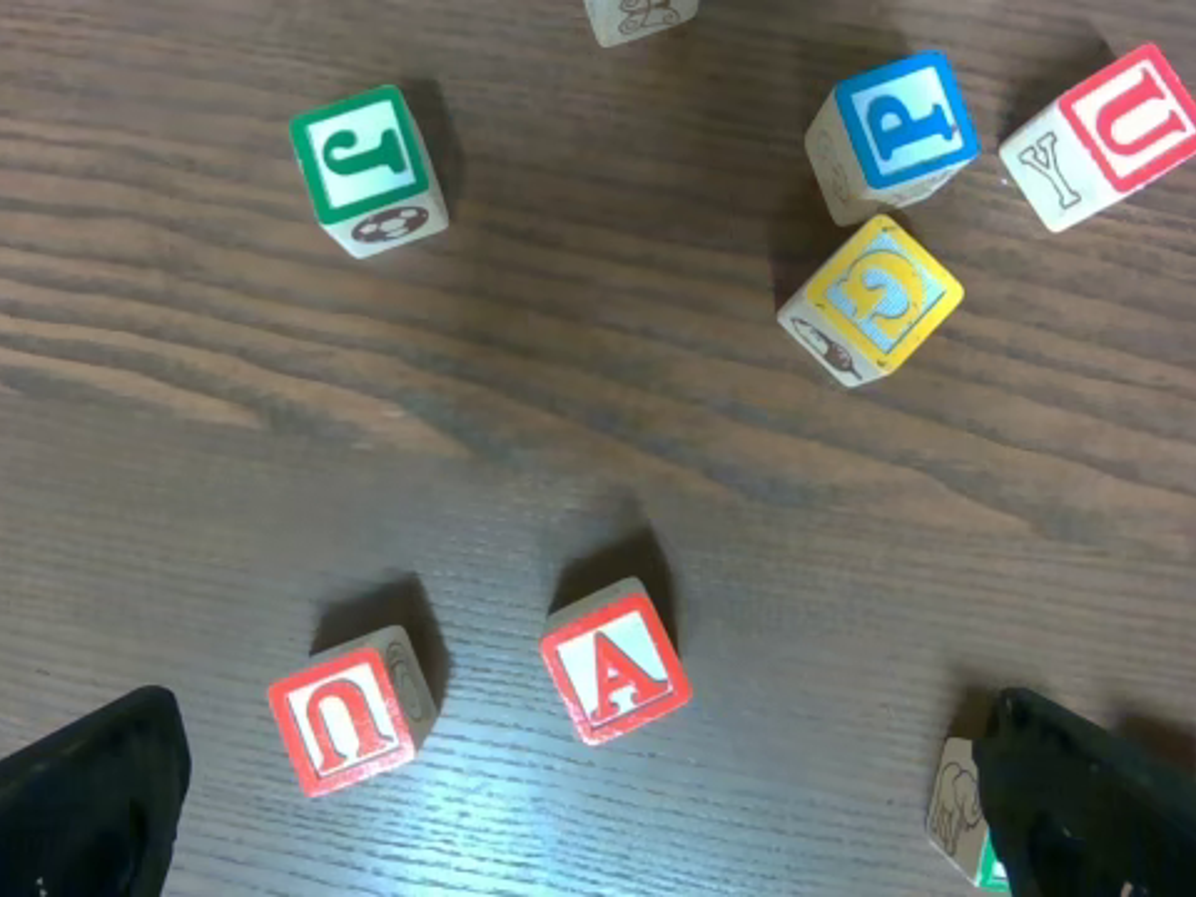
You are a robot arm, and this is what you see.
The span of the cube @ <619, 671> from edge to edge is 2.9 centimeters.
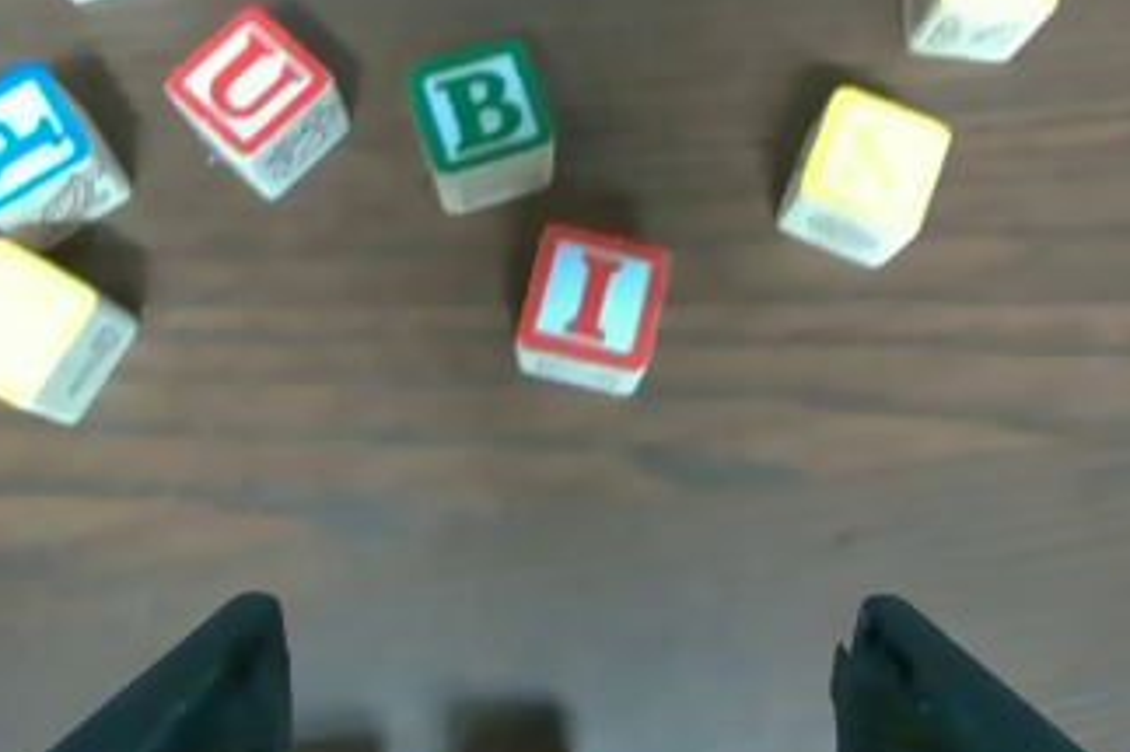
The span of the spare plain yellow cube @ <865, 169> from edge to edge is 3.2 centimeters.
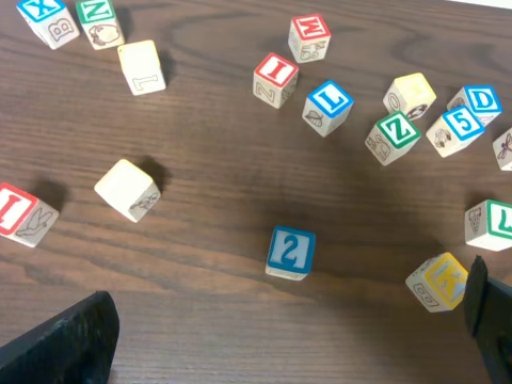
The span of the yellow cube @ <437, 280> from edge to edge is 4.0 centimeters.
